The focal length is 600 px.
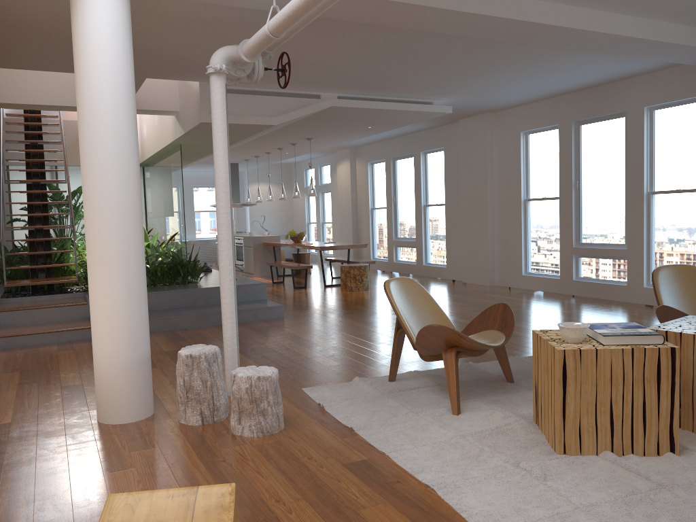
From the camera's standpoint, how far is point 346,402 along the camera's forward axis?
3765 millimetres

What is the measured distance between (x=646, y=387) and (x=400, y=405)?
1393mm

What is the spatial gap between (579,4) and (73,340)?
5.60 meters

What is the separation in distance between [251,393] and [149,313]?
3972mm

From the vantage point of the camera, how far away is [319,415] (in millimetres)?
3565

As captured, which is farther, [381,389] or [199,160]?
[199,160]

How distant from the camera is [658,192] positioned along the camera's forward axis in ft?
23.1

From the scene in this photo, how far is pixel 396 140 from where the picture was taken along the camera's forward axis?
1201 cm

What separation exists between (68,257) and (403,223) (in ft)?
20.8

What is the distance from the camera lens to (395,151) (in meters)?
12.1

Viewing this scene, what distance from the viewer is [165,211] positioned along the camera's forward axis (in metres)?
9.81

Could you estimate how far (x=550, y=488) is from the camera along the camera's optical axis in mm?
2510

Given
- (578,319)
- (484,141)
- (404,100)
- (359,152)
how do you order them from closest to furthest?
(578,319) → (404,100) → (484,141) → (359,152)

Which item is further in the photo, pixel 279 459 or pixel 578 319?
pixel 578 319

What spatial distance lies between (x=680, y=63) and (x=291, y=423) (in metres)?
5.52

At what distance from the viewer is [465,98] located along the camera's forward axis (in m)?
8.11

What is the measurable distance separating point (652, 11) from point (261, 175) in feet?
41.7

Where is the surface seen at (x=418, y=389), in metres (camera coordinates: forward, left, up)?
(3.97, -0.46, -0.85)

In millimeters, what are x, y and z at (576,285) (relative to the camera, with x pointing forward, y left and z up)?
(8149, -3083, -335)

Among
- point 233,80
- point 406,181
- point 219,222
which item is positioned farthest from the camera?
point 406,181

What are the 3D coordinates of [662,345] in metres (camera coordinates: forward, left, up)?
(2.81, -1.47, -0.39)

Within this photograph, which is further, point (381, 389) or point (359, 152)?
point (359, 152)

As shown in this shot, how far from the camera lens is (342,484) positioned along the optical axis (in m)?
2.63
